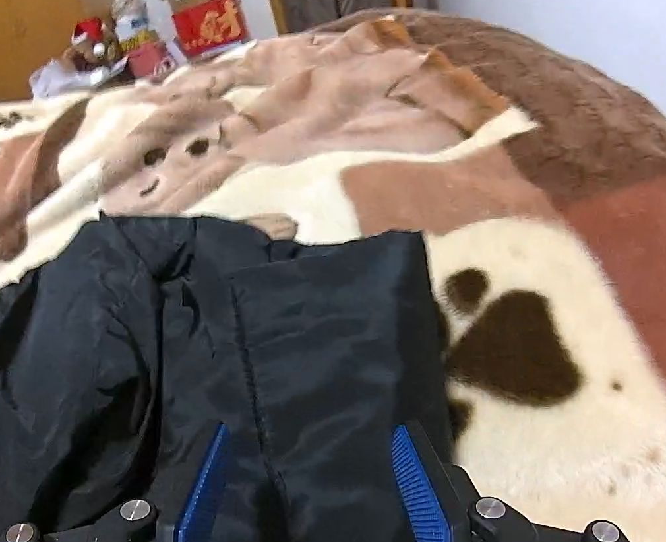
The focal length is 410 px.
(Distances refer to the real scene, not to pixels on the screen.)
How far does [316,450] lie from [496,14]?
6.627 feet

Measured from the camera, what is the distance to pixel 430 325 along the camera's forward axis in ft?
0.581

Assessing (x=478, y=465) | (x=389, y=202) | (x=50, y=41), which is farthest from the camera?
(x=50, y=41)

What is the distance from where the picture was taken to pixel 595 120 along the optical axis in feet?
1.004

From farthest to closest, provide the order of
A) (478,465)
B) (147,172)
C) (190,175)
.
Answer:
1. (147,172)
2. (190,175)
3. (478,465)

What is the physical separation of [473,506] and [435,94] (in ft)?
1.529

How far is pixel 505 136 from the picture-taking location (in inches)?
13.07

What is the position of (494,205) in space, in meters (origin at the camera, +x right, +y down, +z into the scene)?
(0.115, -0.049, 0.272)

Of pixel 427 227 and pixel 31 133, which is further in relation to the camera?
pixel 31 133

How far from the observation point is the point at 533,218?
24.9 cm

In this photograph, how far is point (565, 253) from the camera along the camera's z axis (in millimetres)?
219

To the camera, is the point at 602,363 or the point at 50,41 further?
the point at 50,41

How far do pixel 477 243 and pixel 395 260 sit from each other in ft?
0.289

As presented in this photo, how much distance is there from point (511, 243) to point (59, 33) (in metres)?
2.366

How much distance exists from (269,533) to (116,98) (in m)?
0.702

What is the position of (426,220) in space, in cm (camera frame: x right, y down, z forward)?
(6.6, -3.7, 28.3)

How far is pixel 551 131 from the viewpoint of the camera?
1.022 feet

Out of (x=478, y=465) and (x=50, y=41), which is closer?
(x=478, y=465)

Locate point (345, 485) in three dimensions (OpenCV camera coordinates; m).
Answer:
(0.005, 0.075, 0.129)

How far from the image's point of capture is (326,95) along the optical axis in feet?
1.613

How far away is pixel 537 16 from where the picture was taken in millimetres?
1216

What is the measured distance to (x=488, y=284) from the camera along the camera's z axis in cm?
22.8

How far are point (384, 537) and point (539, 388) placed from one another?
0.105 meters
